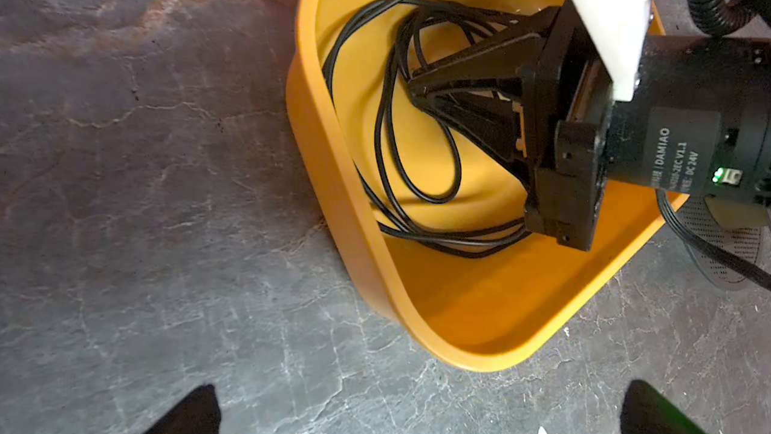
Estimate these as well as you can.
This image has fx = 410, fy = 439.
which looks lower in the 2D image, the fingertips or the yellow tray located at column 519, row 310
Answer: In the 2D image, the fingertips appear lower than the yellow tray located at column 519, row 310.
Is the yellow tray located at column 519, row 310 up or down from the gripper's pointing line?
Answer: Move the gripper down.
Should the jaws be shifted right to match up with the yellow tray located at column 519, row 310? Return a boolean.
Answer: True
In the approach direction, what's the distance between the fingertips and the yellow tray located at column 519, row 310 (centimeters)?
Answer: Looks like 7.1cm.
